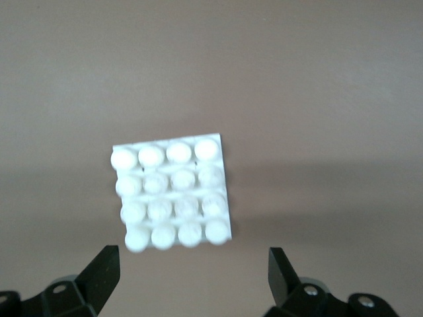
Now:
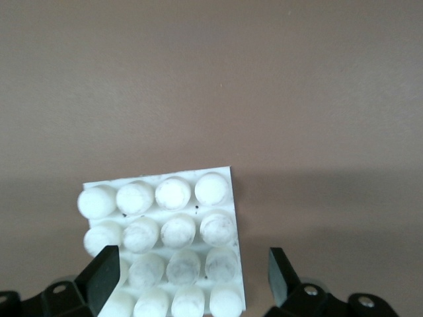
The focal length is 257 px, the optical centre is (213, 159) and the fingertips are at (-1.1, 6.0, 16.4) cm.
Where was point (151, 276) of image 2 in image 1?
[163, 211]
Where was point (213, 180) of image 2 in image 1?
[207, 143]
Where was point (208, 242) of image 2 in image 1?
[204, 187]
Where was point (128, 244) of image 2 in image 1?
[147, 188]
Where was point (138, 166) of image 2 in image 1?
[153, 133]
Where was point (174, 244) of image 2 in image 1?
[180, 188]
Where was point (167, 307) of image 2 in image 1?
[175, 234]
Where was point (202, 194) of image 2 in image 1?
[200, 153]
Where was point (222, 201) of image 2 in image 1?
[214, 158]
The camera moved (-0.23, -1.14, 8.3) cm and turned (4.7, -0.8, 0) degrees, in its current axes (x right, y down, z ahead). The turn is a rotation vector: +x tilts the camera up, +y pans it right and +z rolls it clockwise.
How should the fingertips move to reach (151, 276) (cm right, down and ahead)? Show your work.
Same point in image 1: (163, 211)
Lens distortion: small
With the camera's turn undone = (163, 211) rotated by (-4.7, 0.8, 0) degrees = (166, 233)
Shift in y = 233 - 276 = -43 px
Pixels from centre = 233 - 159 = 74 px
Depth = (focal length * move down - pixels from centre * move ahead) / shift = (257 * (-1.14) - 74 * 8.3) / (-43) = (-292.98 - 614.2) / (-43) = -907.18 / (-43) = 21.1 cm
Right of the camera = (x - centre x) * depth / focal length = (151 - 213) * 21.1 / 257 = -5.1 cm
Down from the camera = (y - centre y) * depth / focal length = (276 - 159) * 21.1 / 257 = 9.6 cm
Offset = (right, down, depth) - fingertips = (-5.1, 9.6, 21.1) - (-1.1, 6.0, 16.4) = (-4.0, 3.6, 4.7) cm
Is that point where the fingertips would close? no
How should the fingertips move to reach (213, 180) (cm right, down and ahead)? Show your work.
Same point in image 1: (207, 143)
Lens distortion: small
With the camera's turn undone = (207, 143) rotated by (-4.7, 0.8, 0) degrees = (211, 164)
Shift in y = 164 - 180 = -16 px
Pixels from centre = 164 - 159 = 5 px
Depth = (focal length * move down - pixels from centre * move ahead) / shift = (257 * (-1.14) - 5 * 8.3) / (-16) = (-292.98 - 41.5) / (-16) = -334.48 / (-16) = 20.9 cm
Right of the camera = (x - centre x) * depth / focal length = (213 - 213) * 20.9 / 257 = 0.0 cm
Down from the camera = (y - centre y) * depth / focal length = (180 - 159) * 20.9 / 257 = 1.7 cm
Offset = (right, down, depth) - fingertips = (0.0, 1.7, 20.9) - (-1.1, 6.0, 16.4) = (1.1, -4.3, 4.5) cm
Is that point where the fingertips would close? no
